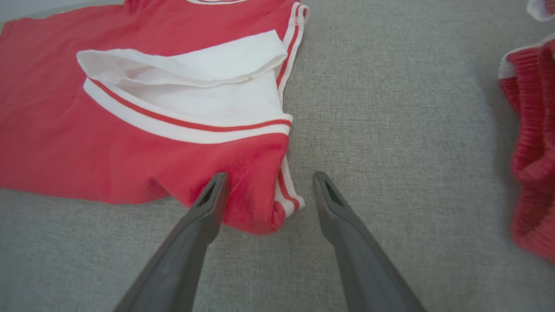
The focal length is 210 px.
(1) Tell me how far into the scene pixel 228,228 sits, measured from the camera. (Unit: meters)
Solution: 0.115 m
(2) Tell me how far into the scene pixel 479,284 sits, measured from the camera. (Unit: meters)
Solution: 0.093 m
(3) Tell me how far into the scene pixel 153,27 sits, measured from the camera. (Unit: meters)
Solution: 0.196 m
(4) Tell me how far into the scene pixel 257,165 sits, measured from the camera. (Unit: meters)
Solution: 0.113 m
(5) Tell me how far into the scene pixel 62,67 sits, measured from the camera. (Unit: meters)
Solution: 0.189 m
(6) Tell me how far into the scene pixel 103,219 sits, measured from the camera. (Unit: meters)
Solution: 0.126 m
